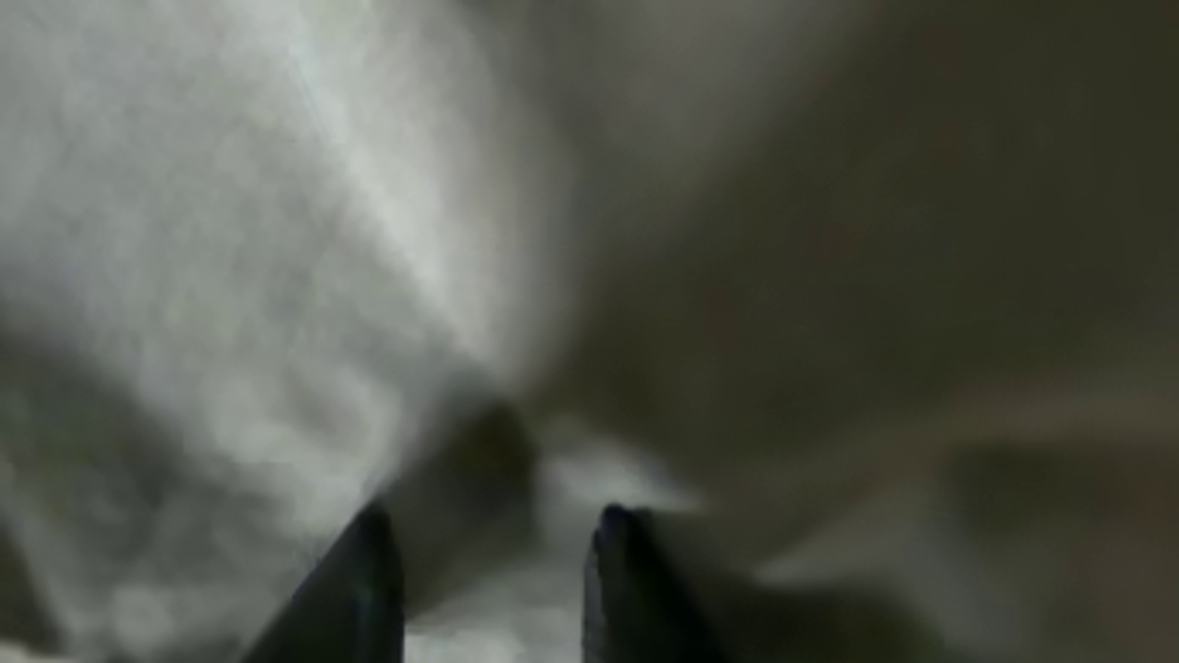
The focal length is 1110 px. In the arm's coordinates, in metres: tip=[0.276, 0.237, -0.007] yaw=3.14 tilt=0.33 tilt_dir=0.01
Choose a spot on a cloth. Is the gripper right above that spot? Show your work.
Cloth: pixel (107, 73)
Spot straight below the gripper: (533, 528)
Offset right in the picture ≈ -0.041 m
Offset up in the picture ≈ 0.040 m
Picture right, in the arm's axes = (cos(yaw), sin(yaw)) = (cos(3.14), sin(3.14)) = (-1.000, 0.002)
Picture up, in the arm's axes = (-sin(yaw), cos(yaw)) = (-0.002, -1.000)
Move = offset right × picture right + offset up × picture up = -0.041 × (-1.000, 0.002) + 0.040 × (-0.002, -1.000) = (0.041, -0.040) m
Goal = tip + move = (0.276, 0.237) + (0.041, -0.040) = (0.317, 0.197) m
Distance to move = √(0.041² + (-0.040)²) = 0.057 m
Lined up (within 0.02 m)? 0.057 ≥ 0.02, so no
